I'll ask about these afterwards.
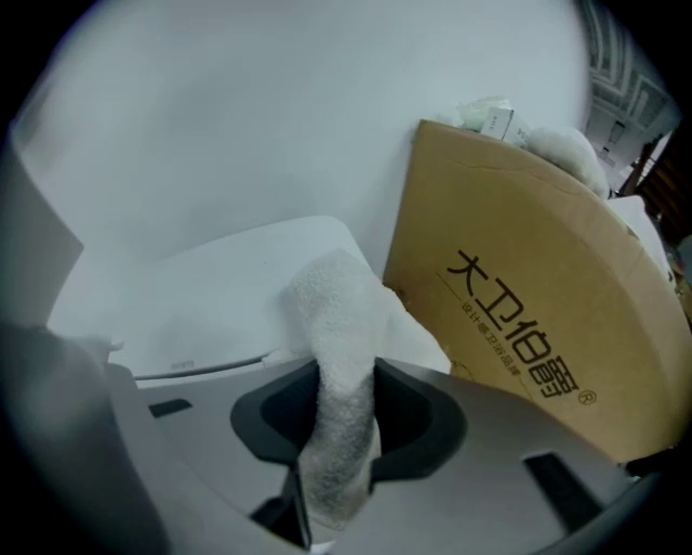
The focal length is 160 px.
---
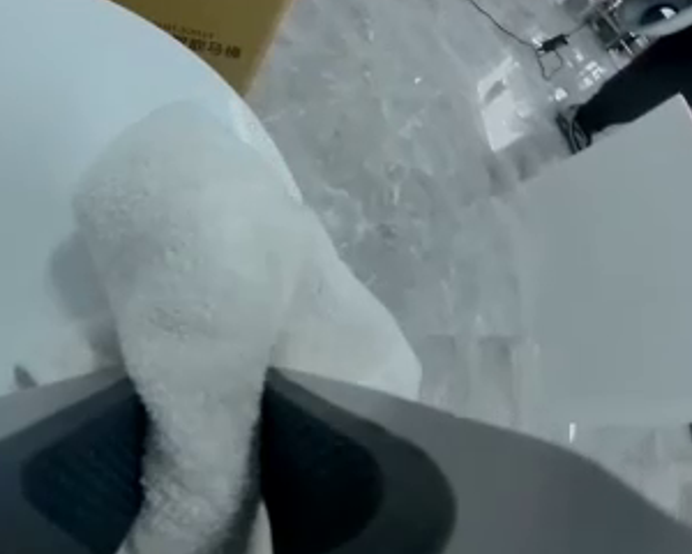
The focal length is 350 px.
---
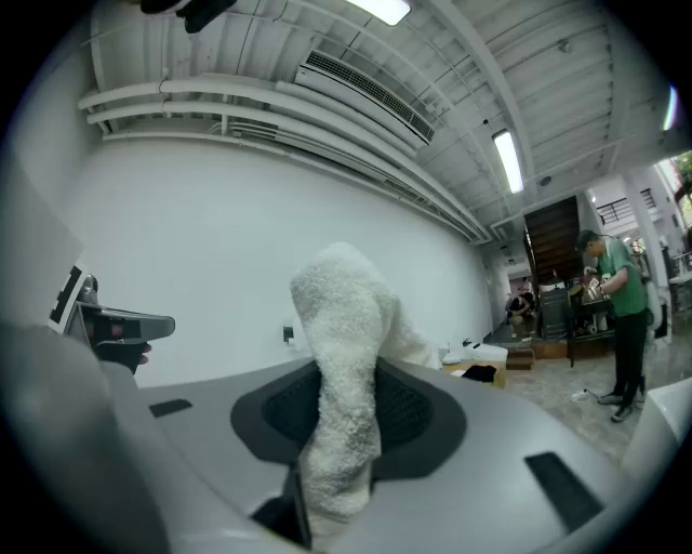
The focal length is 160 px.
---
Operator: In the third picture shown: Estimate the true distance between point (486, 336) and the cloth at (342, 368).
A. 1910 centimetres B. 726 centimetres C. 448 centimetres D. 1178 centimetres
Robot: C
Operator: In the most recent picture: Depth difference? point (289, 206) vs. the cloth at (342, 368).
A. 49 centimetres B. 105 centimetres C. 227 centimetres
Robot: B
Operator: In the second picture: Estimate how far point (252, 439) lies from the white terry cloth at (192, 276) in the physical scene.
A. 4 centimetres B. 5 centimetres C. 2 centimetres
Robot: B
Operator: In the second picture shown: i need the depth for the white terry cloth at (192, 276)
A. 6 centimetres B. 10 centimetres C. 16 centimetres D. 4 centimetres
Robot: B
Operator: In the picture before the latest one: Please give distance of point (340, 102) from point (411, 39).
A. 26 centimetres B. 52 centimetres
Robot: B
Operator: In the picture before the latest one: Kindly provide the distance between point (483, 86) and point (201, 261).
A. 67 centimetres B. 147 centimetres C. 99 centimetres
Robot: B
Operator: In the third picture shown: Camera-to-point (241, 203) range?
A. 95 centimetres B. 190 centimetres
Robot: A
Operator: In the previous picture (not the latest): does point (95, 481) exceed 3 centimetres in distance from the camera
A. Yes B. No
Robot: A
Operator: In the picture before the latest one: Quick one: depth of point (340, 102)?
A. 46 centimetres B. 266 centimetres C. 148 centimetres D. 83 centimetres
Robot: D
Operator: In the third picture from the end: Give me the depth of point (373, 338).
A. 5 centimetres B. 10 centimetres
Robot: B
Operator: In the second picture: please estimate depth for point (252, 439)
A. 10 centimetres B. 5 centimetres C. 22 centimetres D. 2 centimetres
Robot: A
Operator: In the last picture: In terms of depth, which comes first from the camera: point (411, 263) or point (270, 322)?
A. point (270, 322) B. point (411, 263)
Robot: A
